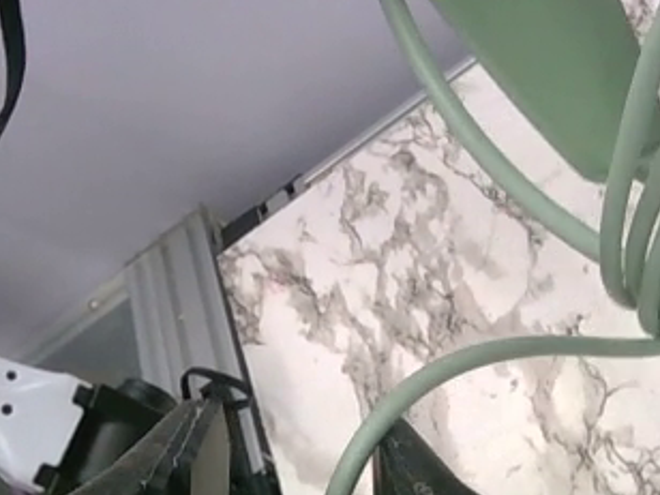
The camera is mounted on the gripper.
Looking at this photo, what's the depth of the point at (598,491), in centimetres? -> ~42.7 cm.
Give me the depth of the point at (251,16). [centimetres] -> ~65.2 cm.
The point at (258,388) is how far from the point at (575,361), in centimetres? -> ~23.5 cm.
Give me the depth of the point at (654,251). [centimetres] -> ~15.6 cm.
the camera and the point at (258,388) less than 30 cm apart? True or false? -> False.
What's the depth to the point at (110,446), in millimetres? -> ~451 mm.
